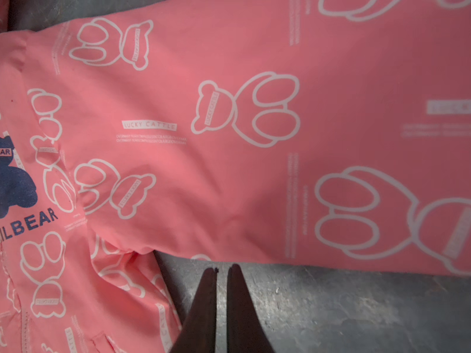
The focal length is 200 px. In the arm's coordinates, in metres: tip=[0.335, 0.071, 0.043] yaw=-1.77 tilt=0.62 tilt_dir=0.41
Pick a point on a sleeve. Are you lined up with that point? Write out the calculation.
Sleeve: at (247, 153)
Spot straight below the gripper: (240, 260)
Offset right in the image ~ 0.005 m
Offset up in the image ~ 0.063 m
Image right, in the arm's axes = (cos(yaw), sin(yaw)) = (cos(-1.77), sin(-1.77)) = (-0.198, -0.980)
Image up, in the arm's axes = (-sin(yaw), cos(yaw)) = (0.980, -0.198)
Move = offset right * image right + offset up * image up = 0.005 * (-0.198, -0.980) + 0.063 * (0.980, -0.198) = (0.061, -0.017) m
New position = tip + move = (0.335, 0.071) + (0.061, -0.017) = (0.396, 0.054) m
Distance to move = sqrt(0.061**2 + (-0.017)**2) = 0.063 m
Lined up (within 0.02 m)? 0.063 >= 0.02, so no
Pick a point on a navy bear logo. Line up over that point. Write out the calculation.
Navy bear logo: at (7, 179)
Spot straight below the gripper: (240, 260)
Offset right in the image ~ -0.212 m
Offset up in the image ~ 0.046 m
Image right, in the arm's axes = (cos(yaw), sin(yaw)) = (cos(-1.77), sin(-1.77)) = (-0.198, -0.980)
Image up, in the arm's axes = (-sin(yaw), cos(yaw)) = (0.980, -0.198)
Move = offset right * image right + offset up * image up = -0.212 * (-0.198, -0.980) + 0.046 * (0.980, -0.198) = (0.087, 0.199) m
New position = tip + move = (0.335, 0.071) + (0.087, 0.199) = (0.422, 0.270) m
Distance to move = sqrt(0.087**2 + 0.199**2) = 0.217 m
Lined up before moving (within 0.02 m)? 0.217 >= 0.02, so no
